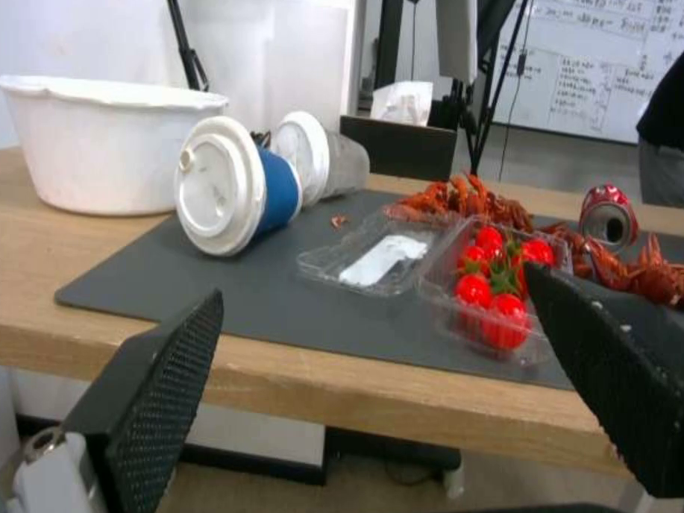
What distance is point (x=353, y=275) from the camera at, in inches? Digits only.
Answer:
12.5
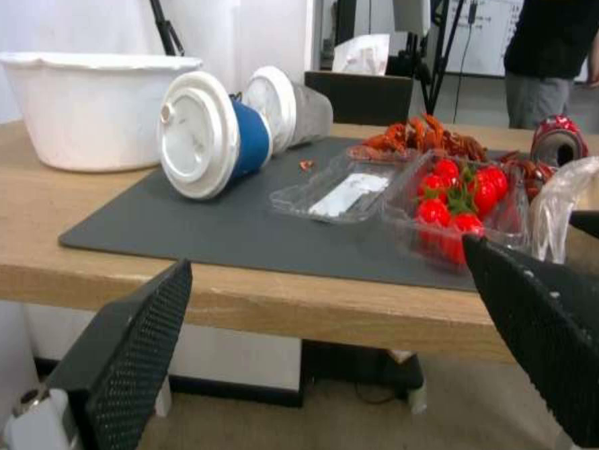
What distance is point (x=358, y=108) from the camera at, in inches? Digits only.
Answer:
27.8
